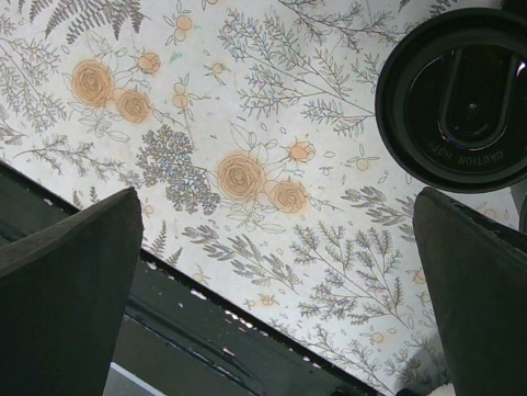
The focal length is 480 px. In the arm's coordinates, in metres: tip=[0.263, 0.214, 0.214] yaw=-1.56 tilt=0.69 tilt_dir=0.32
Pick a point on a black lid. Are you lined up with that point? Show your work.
Black lid: at (473, 94)
Going straight down, the gripper lands at: (350, 100)
Error right in the picture ≈ 0.068 m
Error up in the picture ≈ 0.022 m
Picture right, in the arm's axes = (cos(yaw), sin(yaw)) = (cos(-1.56), sin(-1.56)) = (0.011, -1.000)
Picture up, in the arm's axes = (-sin(yaw), cos(yaw)) = (1.000, 0.011)
Move = error right × picture right + error up × picture up = 0.068 × (0.011, -1.000) + 0.022 × (1.000, 0.011) = (0.023, -0.068) m
New position = tip + move = (0.263, 0.214) + (0.023, -0.068) = (0.286, 0.146) m
Distance to move = √(0.023² + (-0.068)²) = 0.072 m
Lined up (within 0.02 m)? 0.072 ≥ 0.02, so no
